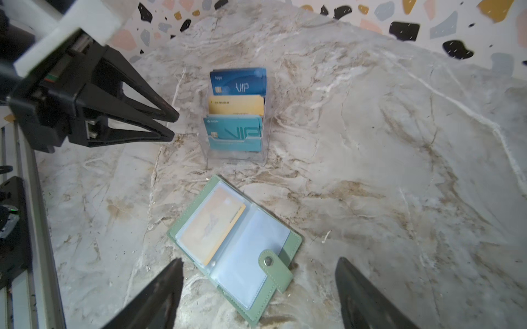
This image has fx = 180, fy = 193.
**Question:** Teleop check — nudging the hand 5 cm forward, would it still be short of the card holder @ (258,237)? (Y/N)
**Answer:** Y

